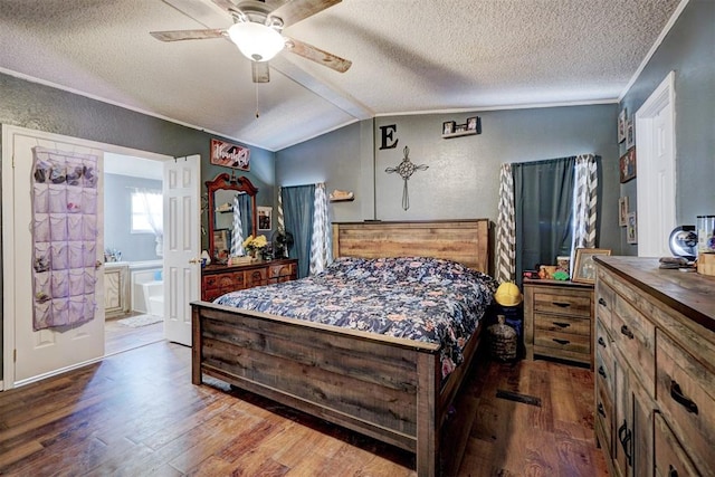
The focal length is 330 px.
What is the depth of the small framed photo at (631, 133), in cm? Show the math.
Endpoints: (629, 119), (630, 148)
Physical size ≈ 25.3 cm
Size in the image = √((630 - 629)² + (148 - 119)²) = 29 px
Depth = focal length × physical size / size in the image = 330 × 25.3 / 29 = 287.9 cm
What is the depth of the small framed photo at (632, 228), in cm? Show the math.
Endpoints: (630, 212), (631, 244)
Physical size ≈ 29.1 cm
Size in the image = √((631 - 630)² + (244 - 212)²) = 32 px
Depth = focal length × physical size / size in the image = 330 × 29.1 / 32 = 300.1 cm
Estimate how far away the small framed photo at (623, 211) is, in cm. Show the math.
Endpoints: (623, 196), (623, 226)
Physical size ≈ 29.5 cm
Size in the image = 226 - 196 = 30 px
Depth = focal length × physical size / size in the image = 330 × 29.5 / 30 = 324.5 cm
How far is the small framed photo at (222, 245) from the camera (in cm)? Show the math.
Endpoints: (217, 229), (217, 258)
Physical size ≈ 38.9 cm
Size in the image = 258 - 229 = 29 px
Depth = focal length × physical size / size in the image = 330 × 38.9 / 29 = 442.7 cm
